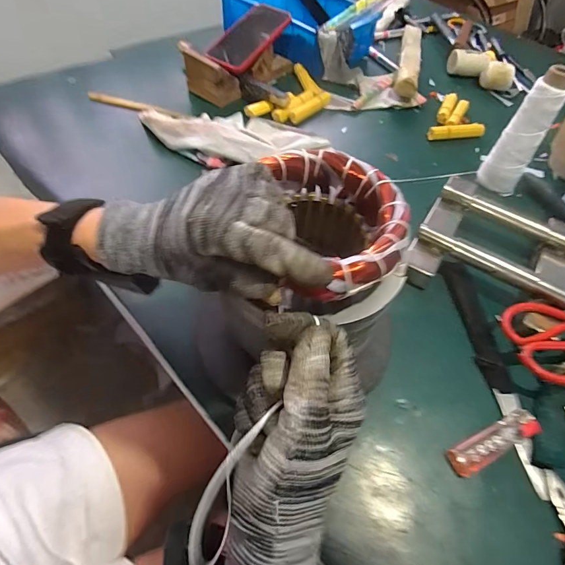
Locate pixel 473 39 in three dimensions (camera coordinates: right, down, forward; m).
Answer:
(0.458, -0.582, 0.835)

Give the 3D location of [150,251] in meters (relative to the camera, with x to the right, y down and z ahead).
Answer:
(-0.086, -0.021, 0.249)

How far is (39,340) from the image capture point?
1.064 meters

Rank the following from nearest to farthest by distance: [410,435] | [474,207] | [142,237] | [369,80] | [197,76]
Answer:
[142,237] < [410,435] < [474,207] < [197,76] < [369,80]

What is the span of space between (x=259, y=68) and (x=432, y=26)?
53.5 cm

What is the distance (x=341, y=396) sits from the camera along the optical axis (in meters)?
0.209

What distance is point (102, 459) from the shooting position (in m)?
0.466

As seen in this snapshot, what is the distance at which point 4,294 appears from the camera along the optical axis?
90.0 centimetres

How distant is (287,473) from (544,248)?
446mm

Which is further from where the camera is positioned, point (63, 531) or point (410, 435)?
point (63, 531)

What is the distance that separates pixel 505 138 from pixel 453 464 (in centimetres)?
42.5

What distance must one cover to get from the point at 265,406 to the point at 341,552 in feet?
0.518

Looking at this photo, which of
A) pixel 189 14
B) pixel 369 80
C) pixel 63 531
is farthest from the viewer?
pixel 189 14

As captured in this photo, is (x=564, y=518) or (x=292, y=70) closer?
(x=564, y=518)

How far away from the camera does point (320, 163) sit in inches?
11.61

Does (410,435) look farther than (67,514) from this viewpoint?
No

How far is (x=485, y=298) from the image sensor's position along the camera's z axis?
0.435 meters

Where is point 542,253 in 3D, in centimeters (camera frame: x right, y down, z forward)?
(32.8, -3.7, 45.2)

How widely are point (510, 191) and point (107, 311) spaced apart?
3.396 ft

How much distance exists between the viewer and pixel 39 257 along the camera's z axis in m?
0.284

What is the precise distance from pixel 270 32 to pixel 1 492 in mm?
734

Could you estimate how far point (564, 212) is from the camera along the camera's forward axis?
1.643ft

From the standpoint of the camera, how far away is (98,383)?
1127 millimetres
